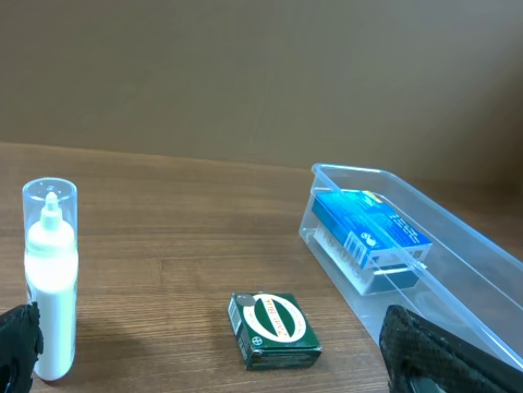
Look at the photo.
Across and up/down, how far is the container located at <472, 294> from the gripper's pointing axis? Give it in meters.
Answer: Right 0.275 meters / down 0.184 meters
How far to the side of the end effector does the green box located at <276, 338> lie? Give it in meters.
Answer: Right 0.051 meters
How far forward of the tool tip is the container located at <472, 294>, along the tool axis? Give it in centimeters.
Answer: 21.9 centimeters
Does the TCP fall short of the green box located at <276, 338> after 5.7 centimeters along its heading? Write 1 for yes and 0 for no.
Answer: 1
